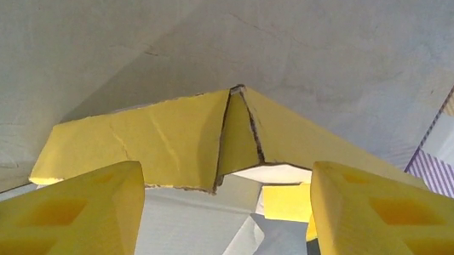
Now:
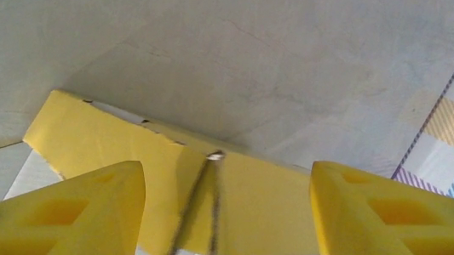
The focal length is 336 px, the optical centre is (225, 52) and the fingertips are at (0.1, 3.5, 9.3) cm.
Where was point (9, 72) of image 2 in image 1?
out of view
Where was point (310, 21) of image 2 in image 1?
[318, 8]
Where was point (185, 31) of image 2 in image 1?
[183, 28]
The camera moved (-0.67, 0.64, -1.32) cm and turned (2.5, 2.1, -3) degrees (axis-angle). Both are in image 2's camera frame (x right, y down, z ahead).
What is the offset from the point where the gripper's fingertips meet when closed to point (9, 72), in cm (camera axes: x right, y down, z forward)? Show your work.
In image 1: out of view, so can't triangulate
Depth ≈ 17.0 cm
Right of the camera = (x − centre x) × depth ÷ focal length = (9 − 225) × 17.0 ÷ 336 = -10.9 cm
Down from the camera = (y − centre y) × depth ÷ focal length = (72 − 52) × 17.0 ÷ 336 = 1.0 cm
Offset = (right, down, depth) − fingertips = (-10.9, 1.0, 17.0) − (0.1, 3.5, 9.3) = (-11.0, -2.5, 7.7) cm
Between the fingers? no
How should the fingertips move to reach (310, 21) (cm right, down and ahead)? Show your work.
In image 1: (318, 8)
Lens distortion: small
Corrected for the turn = (318, 8) rotated by (-2.5, -2.1, 3) degrees = (306, 28)
Disparity in y = 28 − 21 = 7 px, too small to triangulate
Depth ≈ 31.0 cm
Right of the camera = (x − centre x) × depth ÷ focal length = (310 − 225) × 31.0 ÷ 336 = 7.8 cm
Down from the camera = (y − centre y) × depth ÷ focal length = (21 − 52) × 31.0 ÷ 336 = -2.9 cm
Offset = (right, down, depth) − fingertips = (7.8, -2.9, 31.0) − (0.1, 3.5, 9.3) = (7.7, -6.4, 21.7) cm
Between the fingers? no
